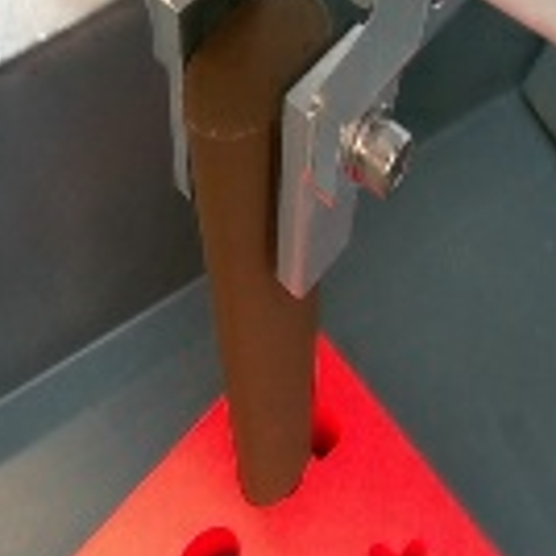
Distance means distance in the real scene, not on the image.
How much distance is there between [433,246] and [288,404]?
10.42 inches

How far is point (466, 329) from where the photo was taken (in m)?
0.41

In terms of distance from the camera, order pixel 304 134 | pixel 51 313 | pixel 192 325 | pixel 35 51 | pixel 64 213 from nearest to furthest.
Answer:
pixel 304 134, pixel 35 51, pixel 64 213, pixel 51 313, pixel 192 325

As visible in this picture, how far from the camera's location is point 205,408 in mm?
396

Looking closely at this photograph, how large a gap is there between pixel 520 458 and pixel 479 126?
0.594 ft

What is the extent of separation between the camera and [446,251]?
1.416 feet

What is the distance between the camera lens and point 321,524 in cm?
31.7

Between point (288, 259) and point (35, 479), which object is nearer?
point (288, 259)

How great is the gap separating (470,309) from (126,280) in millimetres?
216

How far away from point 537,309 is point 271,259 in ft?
1.03

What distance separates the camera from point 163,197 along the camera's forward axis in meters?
0.39

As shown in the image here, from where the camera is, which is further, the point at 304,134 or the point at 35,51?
the point at 35,51

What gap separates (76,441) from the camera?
390 mm

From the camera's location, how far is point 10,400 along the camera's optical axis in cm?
40.3

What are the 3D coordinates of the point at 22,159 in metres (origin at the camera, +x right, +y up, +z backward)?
(-0.136, 0.047, -0.337)

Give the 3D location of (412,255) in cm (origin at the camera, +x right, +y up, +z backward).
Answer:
(8.7, 1.0, -43.1)

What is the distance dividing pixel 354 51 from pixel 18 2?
0.42 metres

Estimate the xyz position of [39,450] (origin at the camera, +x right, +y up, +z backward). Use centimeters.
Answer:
(-14.9, -8.1, -38.9)

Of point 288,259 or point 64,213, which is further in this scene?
point 64,213

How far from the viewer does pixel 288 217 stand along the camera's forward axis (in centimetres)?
12.8

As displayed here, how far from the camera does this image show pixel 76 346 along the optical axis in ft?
1.35

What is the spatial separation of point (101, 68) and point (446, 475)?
25.4 cm

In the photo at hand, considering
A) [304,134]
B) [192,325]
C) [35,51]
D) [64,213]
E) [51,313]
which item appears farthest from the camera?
[192,325]
